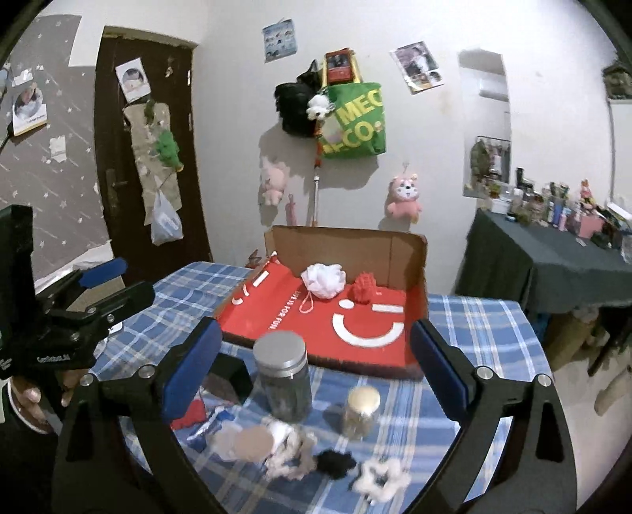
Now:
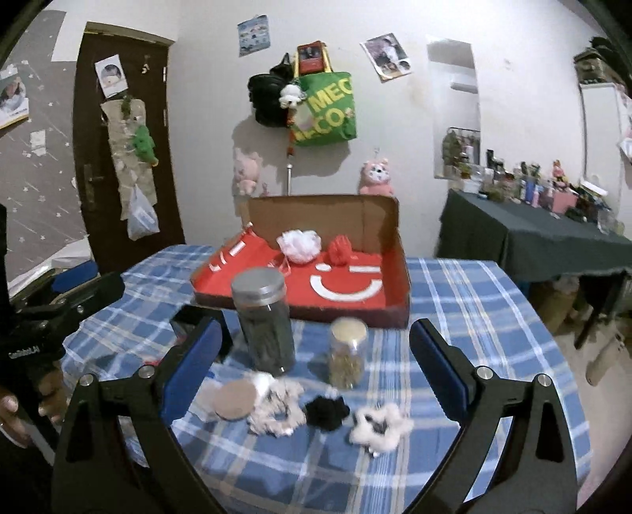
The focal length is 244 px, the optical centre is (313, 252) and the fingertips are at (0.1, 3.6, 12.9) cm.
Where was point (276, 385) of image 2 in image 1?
[291, 435]
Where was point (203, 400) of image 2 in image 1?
[223, 442]
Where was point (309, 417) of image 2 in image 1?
[319, 465]
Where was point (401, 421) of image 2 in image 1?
[400, 477]
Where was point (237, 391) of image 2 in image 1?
[255, 436]
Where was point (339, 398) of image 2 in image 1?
[348, 452]
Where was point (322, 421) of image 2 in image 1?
[330, 469]
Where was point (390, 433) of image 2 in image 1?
[388, 486]
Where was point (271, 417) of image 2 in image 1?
[285, 464]
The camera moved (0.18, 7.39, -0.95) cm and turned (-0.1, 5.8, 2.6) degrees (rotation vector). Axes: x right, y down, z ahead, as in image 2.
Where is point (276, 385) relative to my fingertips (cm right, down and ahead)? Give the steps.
In image 1: (291, 435)
Lens distortion: too large to triangulate
Depth by eye ≈ 23.7 cm
Right of the camera ≈ -4.1 cm
Down from the camera ≈ 14.6 cm
Offset = (right, down, depth) - fingertips = (-4.1, 14.6, 23.7) - (0.1, 3.6, 12.9) = (-4.2, 11.0, 10.8) cm
Between the fingers? no
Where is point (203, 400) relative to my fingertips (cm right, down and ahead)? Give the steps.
In image 1: (223, 442)
Lens distortion: too large to triangulate
Depth by eye ≈ 22.1 cm
Right of the camera ≈ -12.7 cm
Down from the camera ≈ 17.0 cm
Offset = (right, down, depth) - fingertips = (-12.7, 17.0, 22.1) - (0.1, 3.6, 12.9) = (-12.8, 13.4, 9.2) cm
Between the fingers? no
